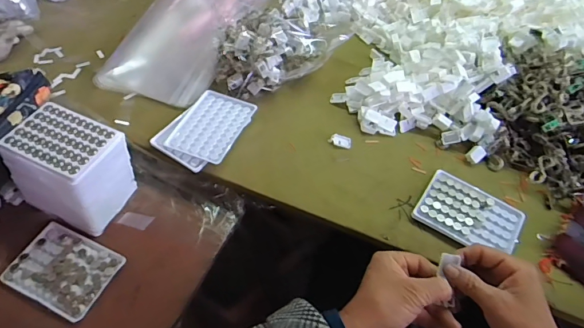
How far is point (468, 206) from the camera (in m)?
0.552
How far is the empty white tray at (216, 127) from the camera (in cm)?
62.2
